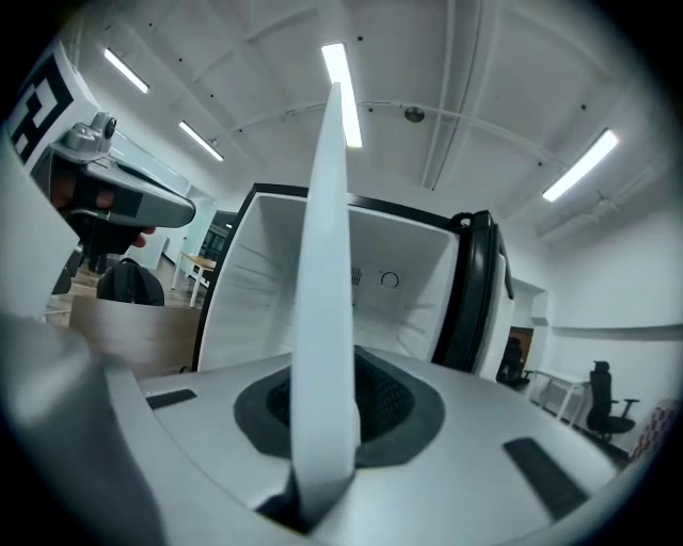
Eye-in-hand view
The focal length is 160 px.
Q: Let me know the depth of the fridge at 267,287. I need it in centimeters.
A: 39.6 cm
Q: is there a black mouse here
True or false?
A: false
